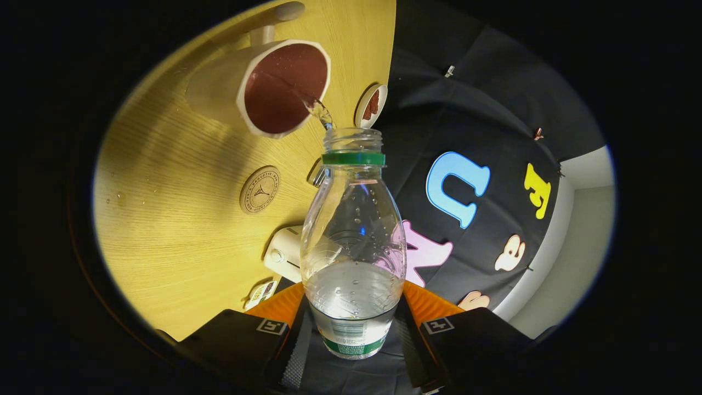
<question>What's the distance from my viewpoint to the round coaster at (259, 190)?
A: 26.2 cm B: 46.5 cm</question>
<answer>A: 26.2 cm</answer>
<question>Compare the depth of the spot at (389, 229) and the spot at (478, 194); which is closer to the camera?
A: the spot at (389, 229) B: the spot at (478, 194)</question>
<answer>A: the spot at (389, 229)</answer>
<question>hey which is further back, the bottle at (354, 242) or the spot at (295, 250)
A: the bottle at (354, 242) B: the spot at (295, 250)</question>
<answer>B: the spot at (295, 250)</answer>
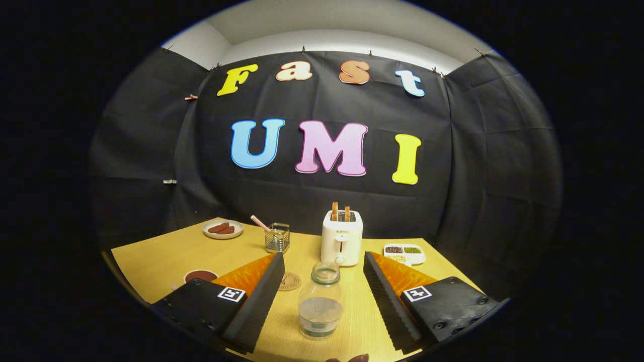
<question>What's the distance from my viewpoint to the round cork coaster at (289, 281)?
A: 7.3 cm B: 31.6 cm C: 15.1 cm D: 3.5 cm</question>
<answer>B: 31.6 cm</answer>
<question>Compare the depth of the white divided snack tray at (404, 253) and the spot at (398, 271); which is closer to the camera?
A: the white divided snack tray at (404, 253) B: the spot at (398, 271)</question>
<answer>B: the spot at (398, 271)</answer>
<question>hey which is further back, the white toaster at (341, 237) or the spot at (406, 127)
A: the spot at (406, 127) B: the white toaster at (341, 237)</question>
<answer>A: the spot at (406, 127)</answer>
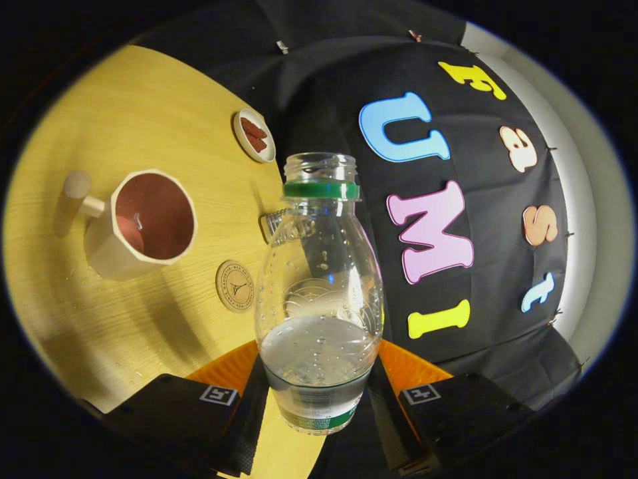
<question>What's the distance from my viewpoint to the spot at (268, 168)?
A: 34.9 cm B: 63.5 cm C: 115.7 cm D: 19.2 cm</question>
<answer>B: 63.5 cm</answer>
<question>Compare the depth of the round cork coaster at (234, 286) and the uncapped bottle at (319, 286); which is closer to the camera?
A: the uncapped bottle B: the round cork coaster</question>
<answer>A: the uncapped bottle</answer>
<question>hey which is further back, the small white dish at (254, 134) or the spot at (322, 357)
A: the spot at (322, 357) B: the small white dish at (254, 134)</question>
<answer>B: the small white dish at (254, 134)</answer>
